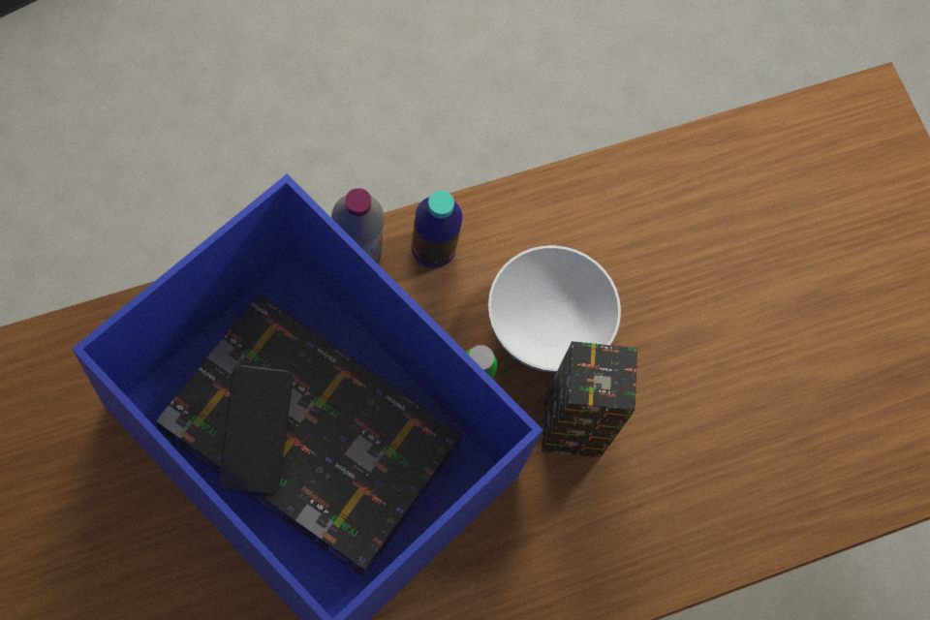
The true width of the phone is 0.2 feet.
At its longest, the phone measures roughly 0.5 feet.
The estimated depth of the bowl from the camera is 5.8 feet.
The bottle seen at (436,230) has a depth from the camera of 5.5 feet.
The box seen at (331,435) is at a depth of 5.4 feet.
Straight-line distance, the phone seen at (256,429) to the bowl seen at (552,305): 1.4 feet.
